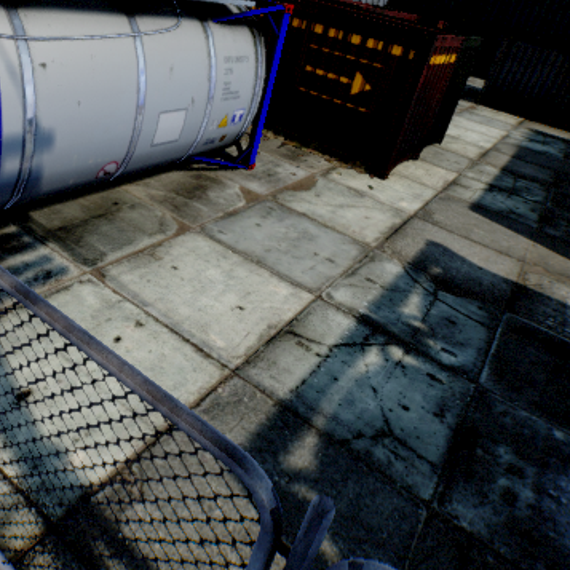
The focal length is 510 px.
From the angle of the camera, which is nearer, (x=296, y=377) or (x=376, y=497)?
(x=376, y=497)

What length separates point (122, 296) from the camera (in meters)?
5.53

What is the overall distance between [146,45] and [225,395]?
14.3 ft

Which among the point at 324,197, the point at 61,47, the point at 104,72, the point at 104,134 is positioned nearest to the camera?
the point at 61,47

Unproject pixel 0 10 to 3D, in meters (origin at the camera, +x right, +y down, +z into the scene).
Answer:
(-2.77, -2.67, 4.41)

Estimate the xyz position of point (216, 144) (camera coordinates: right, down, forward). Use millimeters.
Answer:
(-1202, -2455, 8562)

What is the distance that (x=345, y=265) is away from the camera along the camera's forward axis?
24.4 feet

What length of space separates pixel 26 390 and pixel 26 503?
100 centimetres

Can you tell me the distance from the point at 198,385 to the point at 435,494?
215 centimetres

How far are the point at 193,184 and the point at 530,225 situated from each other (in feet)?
22.7

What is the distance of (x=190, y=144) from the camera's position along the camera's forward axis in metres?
7.81

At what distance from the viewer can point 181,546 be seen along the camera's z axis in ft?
11.8

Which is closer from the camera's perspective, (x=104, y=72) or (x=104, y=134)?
(x=104, y=72)

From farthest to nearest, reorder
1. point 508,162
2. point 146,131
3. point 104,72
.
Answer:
point 508,162
point 146,131
point 104,72

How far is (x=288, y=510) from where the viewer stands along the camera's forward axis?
4.06m

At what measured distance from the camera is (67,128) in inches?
213

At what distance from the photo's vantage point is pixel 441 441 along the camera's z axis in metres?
5.10

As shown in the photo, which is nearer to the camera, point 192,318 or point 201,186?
point 192,318

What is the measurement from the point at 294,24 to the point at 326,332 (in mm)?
7783

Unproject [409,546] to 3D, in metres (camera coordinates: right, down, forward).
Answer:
(0.87, 1.86, 4.13)

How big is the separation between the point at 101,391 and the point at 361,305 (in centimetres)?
345

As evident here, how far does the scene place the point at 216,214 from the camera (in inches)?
304

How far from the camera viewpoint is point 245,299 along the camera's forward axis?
240 inches
